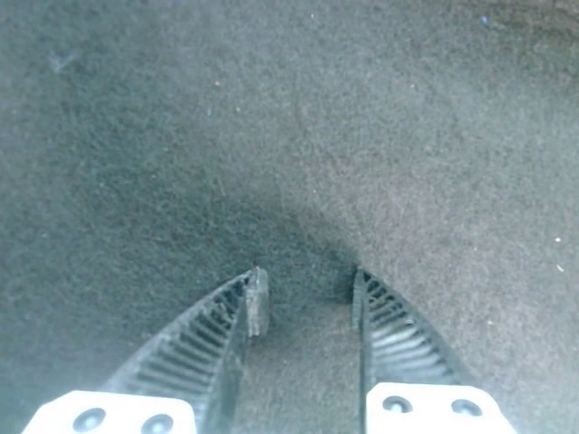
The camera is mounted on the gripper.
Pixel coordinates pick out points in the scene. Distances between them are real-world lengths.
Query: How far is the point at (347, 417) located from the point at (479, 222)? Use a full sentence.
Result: The point at (347, 417) and the point at (479, 222) are 0.078 m apart.
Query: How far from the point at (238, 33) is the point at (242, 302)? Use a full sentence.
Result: The estimated distance from the point at (238, 33) to the point at (242, 302) is 0.084 m.
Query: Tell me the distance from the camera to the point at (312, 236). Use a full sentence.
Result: The point at (312, 236) sits 0.133 m from the camera.
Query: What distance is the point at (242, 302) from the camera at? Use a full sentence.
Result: The scene depth at the point at (242, 302) is 0.119 m.
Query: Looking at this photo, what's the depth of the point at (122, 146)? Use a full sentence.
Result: The range from the camera to the point at (122, 146) is 0.131 m.
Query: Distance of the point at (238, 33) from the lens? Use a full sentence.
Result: The camera is separated from the point at (238, 33) by 0.130 m.
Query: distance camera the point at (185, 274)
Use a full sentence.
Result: The point at (185, 274) lies at roughly 0.133 m from the camera.
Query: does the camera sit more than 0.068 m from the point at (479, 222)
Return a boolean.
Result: True
